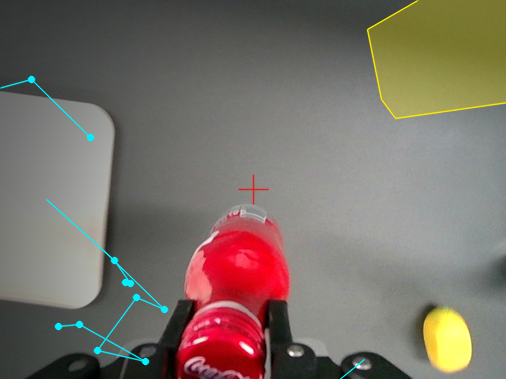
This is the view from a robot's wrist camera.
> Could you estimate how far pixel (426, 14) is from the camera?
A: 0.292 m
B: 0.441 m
B
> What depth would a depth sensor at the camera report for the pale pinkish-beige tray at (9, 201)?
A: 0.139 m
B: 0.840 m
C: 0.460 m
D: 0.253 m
C
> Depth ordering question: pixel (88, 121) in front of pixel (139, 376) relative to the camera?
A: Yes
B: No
B
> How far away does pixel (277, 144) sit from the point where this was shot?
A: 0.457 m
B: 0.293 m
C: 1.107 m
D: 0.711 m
A
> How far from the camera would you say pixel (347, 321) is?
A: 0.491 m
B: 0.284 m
A
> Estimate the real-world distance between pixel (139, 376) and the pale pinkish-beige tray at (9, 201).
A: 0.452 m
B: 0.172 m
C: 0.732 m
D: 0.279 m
A
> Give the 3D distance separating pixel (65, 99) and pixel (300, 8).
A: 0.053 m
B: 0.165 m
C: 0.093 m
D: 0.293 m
D
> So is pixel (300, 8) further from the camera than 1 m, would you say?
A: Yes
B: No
B
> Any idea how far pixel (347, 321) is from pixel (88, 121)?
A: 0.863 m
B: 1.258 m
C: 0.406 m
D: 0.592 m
C
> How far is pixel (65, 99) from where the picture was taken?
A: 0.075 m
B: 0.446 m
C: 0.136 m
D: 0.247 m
B
